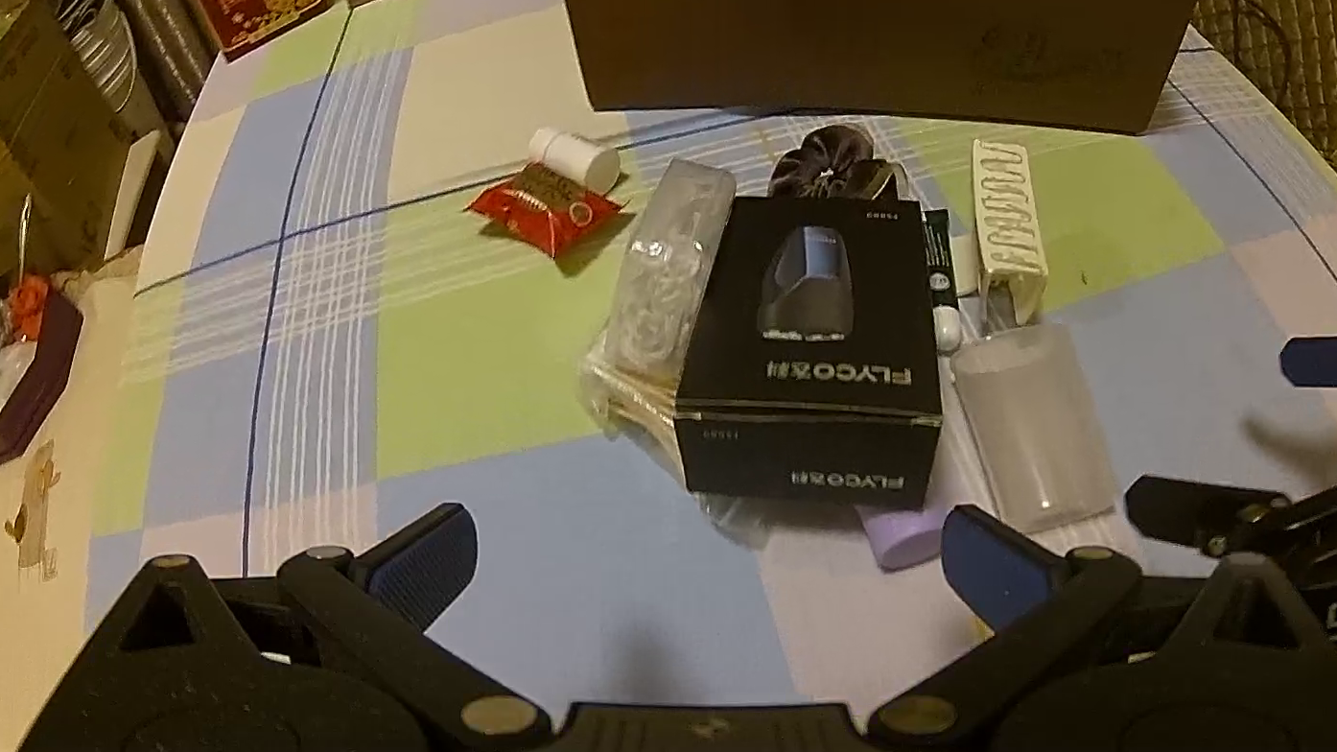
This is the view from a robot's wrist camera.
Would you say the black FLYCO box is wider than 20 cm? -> no
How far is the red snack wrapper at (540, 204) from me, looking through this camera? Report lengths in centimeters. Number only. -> 33.0
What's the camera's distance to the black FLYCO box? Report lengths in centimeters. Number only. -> 20.5
